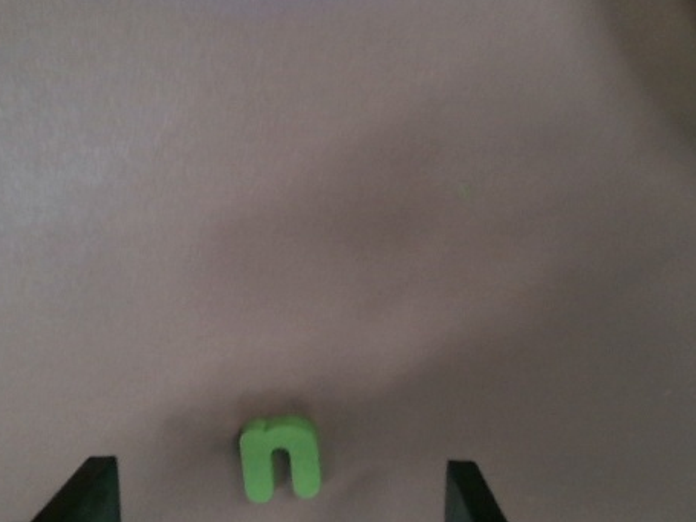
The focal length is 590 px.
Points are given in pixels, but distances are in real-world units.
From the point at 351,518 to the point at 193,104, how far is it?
13.6cm

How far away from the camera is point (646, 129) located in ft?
0.584

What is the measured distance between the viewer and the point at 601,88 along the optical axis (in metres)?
0.175

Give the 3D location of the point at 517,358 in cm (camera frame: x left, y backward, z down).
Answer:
(-5.3, -18.5, 3.0)

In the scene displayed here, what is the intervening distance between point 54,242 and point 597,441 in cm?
17.8

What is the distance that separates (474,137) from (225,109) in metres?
0.073

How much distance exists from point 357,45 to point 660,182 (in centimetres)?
10.0

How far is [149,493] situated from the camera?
182 mm

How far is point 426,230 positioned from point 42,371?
12.3cm

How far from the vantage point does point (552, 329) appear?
0.185 m

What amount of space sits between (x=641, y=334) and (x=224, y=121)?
5.64 inches

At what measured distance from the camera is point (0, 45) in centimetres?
16.1

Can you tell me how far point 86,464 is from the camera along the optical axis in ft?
0.456

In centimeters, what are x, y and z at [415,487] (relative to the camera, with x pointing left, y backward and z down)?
(-2.1, -18.9, 7.2)

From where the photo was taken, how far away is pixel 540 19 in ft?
0.563

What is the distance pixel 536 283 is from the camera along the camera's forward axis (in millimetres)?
182

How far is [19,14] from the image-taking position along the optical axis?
0.525 feet

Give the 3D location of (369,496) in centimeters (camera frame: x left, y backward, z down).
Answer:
(-0.7, -18.8, 7.5)
